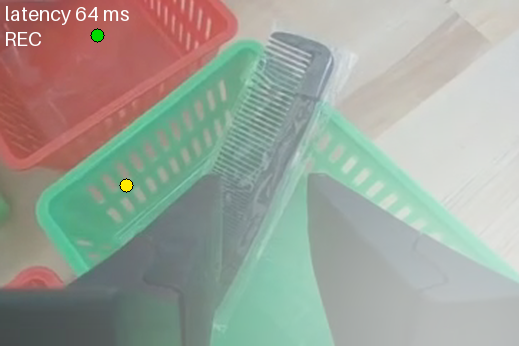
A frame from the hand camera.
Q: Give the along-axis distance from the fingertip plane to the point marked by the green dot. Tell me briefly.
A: Something like 17.1 centimetres.
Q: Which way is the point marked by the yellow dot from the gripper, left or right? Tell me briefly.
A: Left, as far as I can tell.
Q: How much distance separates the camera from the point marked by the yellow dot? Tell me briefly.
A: About 20.1 centimetres from the camera.
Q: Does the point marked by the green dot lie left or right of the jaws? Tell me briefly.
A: left
